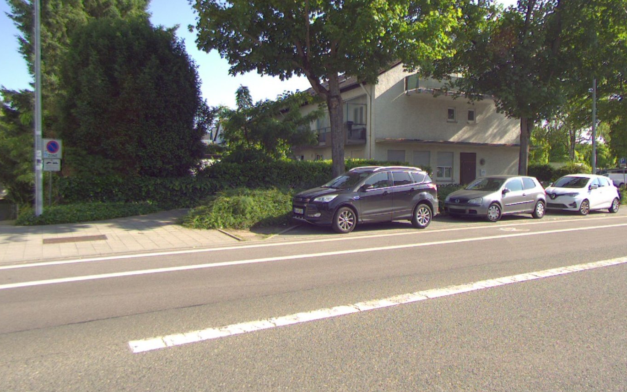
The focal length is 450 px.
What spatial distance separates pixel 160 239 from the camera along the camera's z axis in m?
9.79

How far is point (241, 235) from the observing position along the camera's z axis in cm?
1044

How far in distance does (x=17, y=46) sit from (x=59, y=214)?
71.2ft

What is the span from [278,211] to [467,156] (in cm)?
1943

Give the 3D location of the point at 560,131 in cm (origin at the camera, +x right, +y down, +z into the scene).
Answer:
(1944, -485, 3528)

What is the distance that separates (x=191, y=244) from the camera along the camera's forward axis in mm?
9458

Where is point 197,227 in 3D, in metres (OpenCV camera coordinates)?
(-2.92, 0.75, 11.38)

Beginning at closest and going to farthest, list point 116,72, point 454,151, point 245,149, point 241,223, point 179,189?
point 241,223, point 116,72, point 179,189, point 245,149, point 454,151

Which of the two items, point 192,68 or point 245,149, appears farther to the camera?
point 245,149

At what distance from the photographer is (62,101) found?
14.2 meters

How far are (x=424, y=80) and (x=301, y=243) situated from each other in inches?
744

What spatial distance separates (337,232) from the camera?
11137 millimetres

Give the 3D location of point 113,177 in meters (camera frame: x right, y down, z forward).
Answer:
(-6.50, -0.59, 14.59)

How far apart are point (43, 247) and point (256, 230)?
456 cm

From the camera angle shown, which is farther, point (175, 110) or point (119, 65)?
point (175, 110)

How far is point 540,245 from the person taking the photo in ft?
28.9

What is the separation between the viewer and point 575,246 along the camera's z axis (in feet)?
29.1

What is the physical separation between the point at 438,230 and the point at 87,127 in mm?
11105

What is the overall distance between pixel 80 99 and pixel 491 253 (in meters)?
12.2

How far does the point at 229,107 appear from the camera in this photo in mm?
17046

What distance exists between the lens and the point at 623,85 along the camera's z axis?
89.7ft

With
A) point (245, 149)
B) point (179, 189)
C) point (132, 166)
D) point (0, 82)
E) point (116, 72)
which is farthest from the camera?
point (0, 82)

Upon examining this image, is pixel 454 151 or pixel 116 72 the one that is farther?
pixel 454 151
